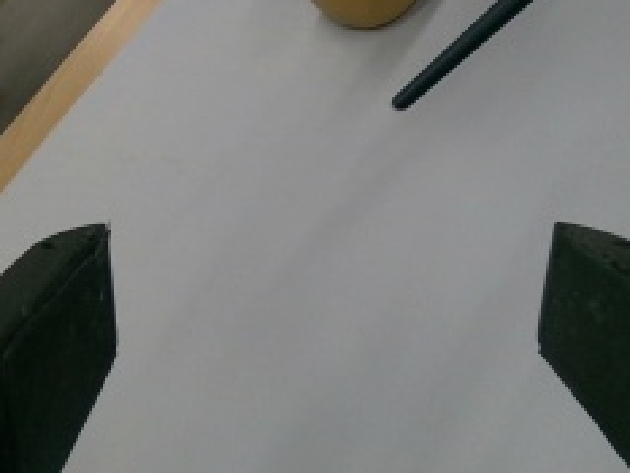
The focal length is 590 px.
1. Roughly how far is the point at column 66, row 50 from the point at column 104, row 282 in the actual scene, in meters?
Roughly 1.860 meters in a straight line.
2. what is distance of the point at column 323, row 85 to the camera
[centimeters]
The camera is 33.5 centimeters from the point at column 323, row 85.
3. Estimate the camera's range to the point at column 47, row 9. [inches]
I'd estimate 74.7 inches.
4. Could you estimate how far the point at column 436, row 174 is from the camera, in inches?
10.9 inches from the camera.
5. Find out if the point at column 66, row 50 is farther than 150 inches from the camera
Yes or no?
no
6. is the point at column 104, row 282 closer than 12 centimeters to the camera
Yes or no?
yes
